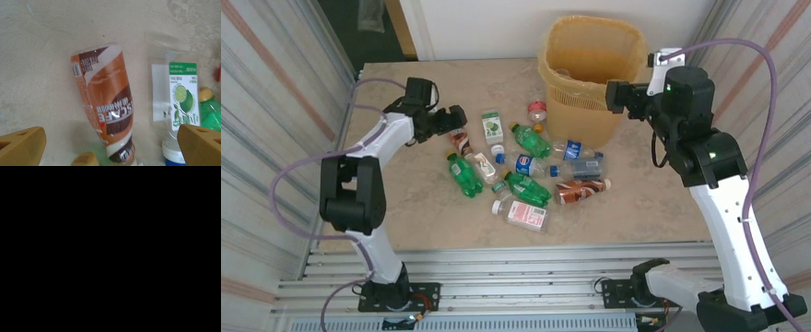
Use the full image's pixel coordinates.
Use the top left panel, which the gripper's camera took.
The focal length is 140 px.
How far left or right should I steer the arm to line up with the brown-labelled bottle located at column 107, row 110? 3 mm left.
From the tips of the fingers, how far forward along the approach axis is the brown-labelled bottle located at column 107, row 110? About 38 mm.
